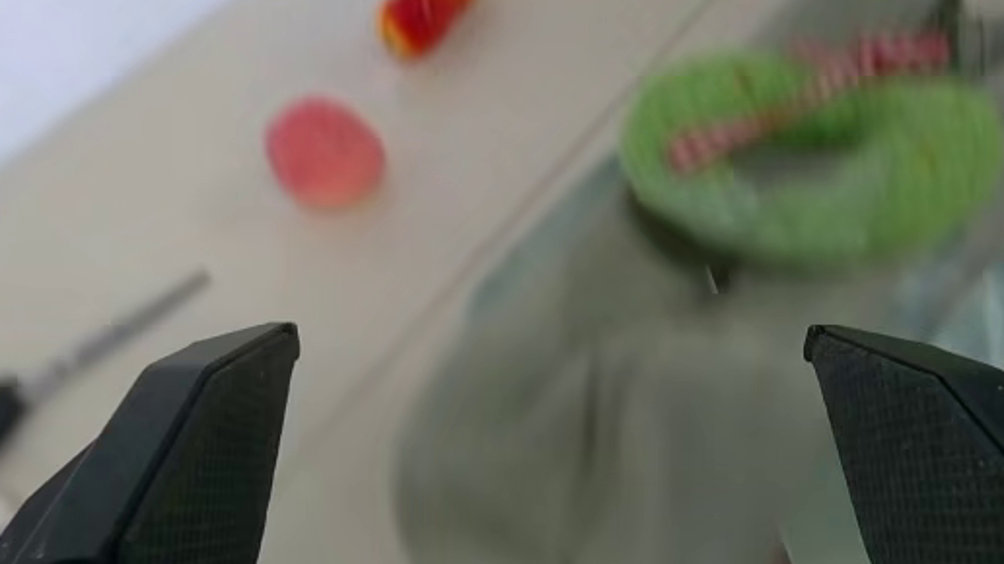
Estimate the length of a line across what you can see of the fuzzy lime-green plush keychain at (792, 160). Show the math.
True size ~ 8.5 cm
Opposite edges: (624, 138), (992, 188)
Size in the image = sqrt((992 - 624)**2 + (188 - 138)**2) = 371 px
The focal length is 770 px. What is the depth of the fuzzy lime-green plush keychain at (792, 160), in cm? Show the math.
Depth = focal length * true size / size in the image = 770 * 8.5 / 371 = 17.6 cm
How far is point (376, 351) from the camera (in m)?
0.370
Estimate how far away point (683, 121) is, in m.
0.198
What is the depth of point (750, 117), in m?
0.195
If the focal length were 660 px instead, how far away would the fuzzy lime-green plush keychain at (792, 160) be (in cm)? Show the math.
Depth = focal length * true size / size in the image = 660 * 8.5 / 371 = 15.1 cm
